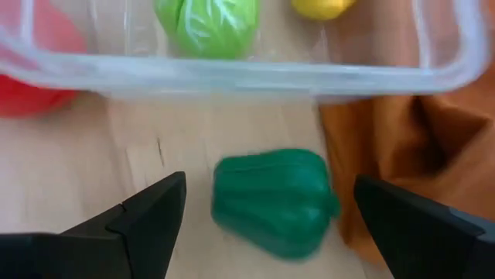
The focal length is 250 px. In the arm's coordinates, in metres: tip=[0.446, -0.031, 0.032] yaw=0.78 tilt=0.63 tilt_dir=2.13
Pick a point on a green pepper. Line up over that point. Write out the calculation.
Green pepper: at (275, 202)
Where the gripper would land: (270, 185)
Offset right in the image ≈ 0.000 m
Offset up in the image ≈ -0.007 m
Image right, in the arm's axes = (cos(yaw), sin(yaw)) = (cos(0.78), sin(0.78)) = (0.711, 0.703)
Image up, in the arm's axes = (-sin(yaw), cos(yaw)) = (-0.703, 0.711)
Move = offset right × image right + offset up × image up = 0.000 × (0.711, 0.703) + (-0.007) × (-0.703, 0.711) = (0.005, -0.005) m
New position = tip + move = (0.446, -0.031) + (0.005, -0.005) = (0.451, -0.036) m
Length of the move = √(0.005² + (-0.005)²) = 0.007 m
Lined up already (within 0.02 m)? 0.007 < 0.02, so yes
